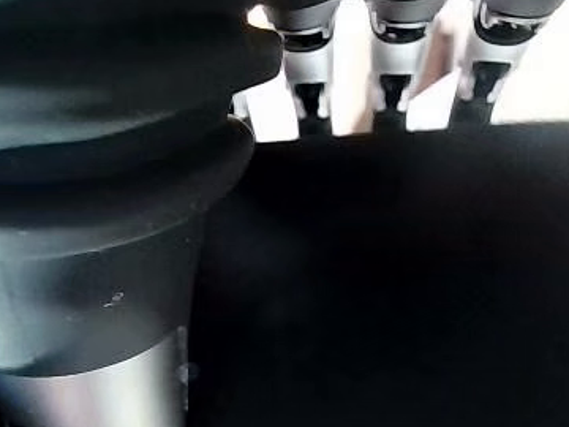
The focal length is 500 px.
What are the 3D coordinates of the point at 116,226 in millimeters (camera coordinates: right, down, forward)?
(-17, 2, 53)

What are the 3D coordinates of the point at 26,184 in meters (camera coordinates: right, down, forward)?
(-0.025, -0.003, 0.051)

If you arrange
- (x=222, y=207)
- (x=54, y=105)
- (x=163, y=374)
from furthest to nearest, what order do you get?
(x=222, y=207) → (x=163, y=374) → (x=54, y=105)

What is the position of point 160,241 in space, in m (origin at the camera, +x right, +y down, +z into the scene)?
(-0.014, 0.003, 0.059)

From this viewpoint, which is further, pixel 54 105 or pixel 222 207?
pixel 222 207

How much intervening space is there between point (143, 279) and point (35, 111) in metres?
0.022

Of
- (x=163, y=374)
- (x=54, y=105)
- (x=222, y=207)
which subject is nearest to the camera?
(x=54, y=105)

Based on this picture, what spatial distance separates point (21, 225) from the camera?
50 millimetres

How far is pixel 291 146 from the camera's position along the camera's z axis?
10.4cm

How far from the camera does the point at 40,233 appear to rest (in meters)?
0.050

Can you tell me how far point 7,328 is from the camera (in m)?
0.056

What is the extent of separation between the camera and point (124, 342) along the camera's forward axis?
0.203 ft

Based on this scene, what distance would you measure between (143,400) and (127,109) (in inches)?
1.51

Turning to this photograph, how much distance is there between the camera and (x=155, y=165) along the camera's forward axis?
0.183 feet

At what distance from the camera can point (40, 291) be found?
0.180 feet

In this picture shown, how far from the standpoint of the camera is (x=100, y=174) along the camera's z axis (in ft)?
0.174

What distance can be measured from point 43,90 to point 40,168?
0.035 ft

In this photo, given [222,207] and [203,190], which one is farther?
[222,207]

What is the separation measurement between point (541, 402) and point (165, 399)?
0.206 ft

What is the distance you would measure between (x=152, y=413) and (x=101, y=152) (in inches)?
1.41

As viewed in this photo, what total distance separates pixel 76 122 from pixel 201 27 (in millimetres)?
15

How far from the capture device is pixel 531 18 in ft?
0.416
